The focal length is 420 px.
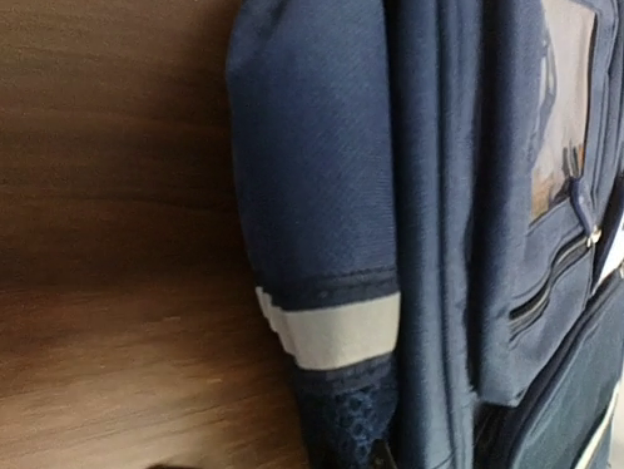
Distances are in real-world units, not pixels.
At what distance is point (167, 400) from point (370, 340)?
0.086 metres

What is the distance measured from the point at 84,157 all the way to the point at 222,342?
0.270ft

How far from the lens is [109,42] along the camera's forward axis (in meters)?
0.129

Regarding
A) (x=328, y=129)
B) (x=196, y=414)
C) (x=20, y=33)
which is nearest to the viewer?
(x=328, y=129)

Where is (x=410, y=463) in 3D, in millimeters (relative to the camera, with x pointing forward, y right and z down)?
(105, 27, 65)

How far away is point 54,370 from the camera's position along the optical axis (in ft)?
0.375

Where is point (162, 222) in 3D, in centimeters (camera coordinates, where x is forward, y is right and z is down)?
(14.1, -5.2, -0.4)

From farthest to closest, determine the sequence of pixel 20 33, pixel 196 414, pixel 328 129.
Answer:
1. pixel 196 414
2. pixel 20 33
3. pixel 328 129

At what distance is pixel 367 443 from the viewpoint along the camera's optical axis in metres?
0.089

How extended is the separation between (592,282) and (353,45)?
0.214m

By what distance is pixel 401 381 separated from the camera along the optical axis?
0.333 feet

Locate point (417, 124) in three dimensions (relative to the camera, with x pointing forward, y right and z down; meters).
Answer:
(0.094, 0.024, -0.026)

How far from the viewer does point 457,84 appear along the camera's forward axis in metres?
0.098

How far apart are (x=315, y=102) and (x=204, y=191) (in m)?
0.077

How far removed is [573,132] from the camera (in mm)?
156

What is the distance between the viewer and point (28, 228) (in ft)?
0.369

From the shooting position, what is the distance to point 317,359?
93mm

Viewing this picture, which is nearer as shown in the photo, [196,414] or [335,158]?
[335,158]

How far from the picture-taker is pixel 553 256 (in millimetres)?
159

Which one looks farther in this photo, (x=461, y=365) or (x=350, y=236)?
(x=461, y=365)

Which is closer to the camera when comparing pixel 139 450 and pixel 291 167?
pixel 291 167

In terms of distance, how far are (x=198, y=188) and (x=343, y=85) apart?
3.18 inches

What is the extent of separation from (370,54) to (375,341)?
0.065 meters
